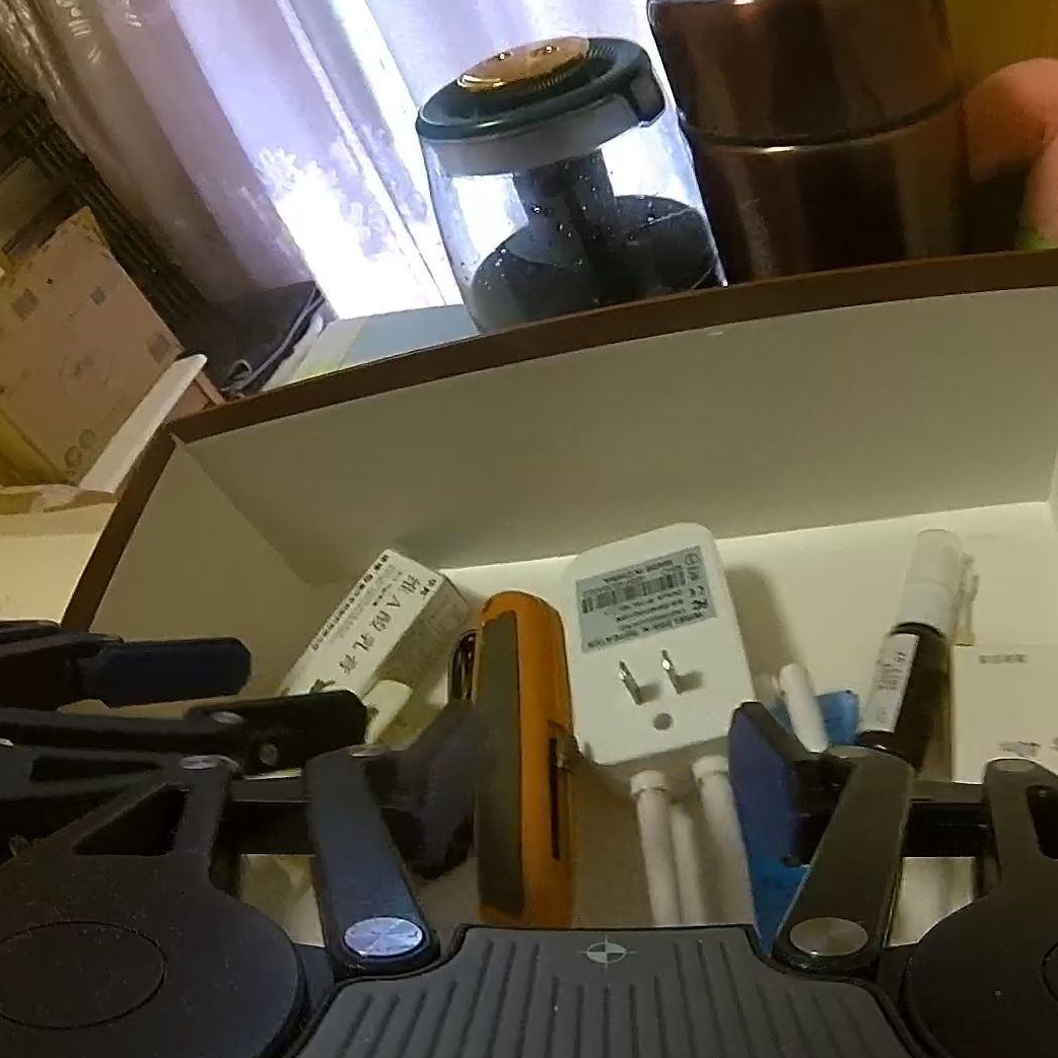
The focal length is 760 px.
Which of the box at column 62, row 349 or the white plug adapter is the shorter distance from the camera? the white plug adapter
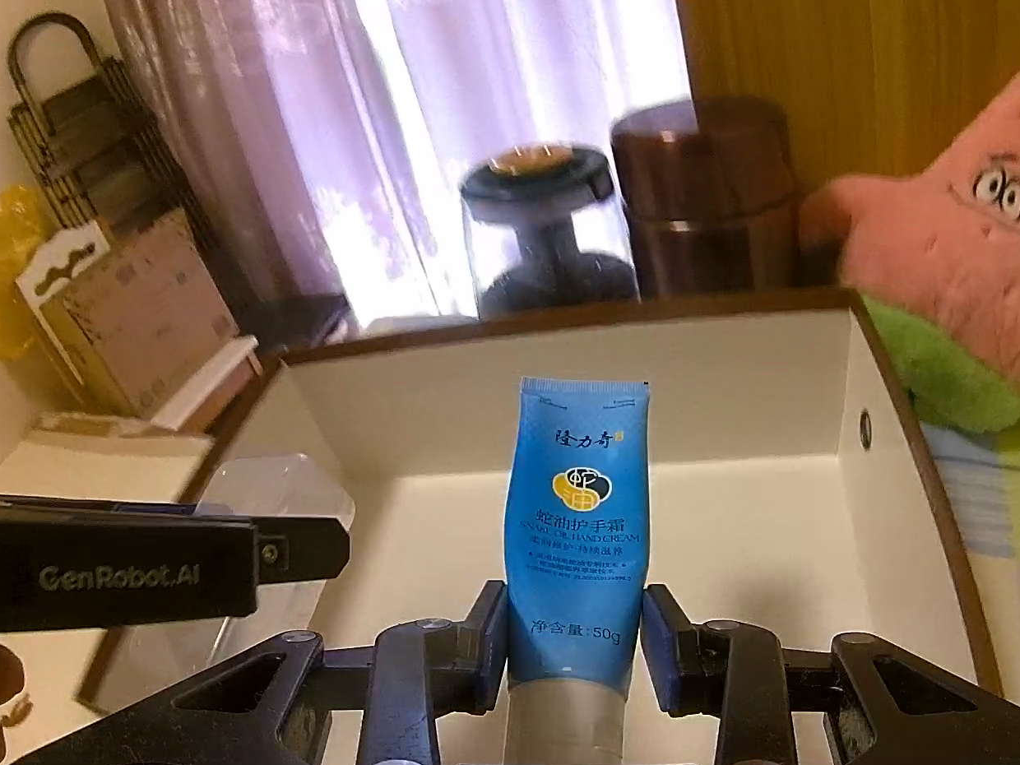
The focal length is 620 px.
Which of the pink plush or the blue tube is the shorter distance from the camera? the blue tube
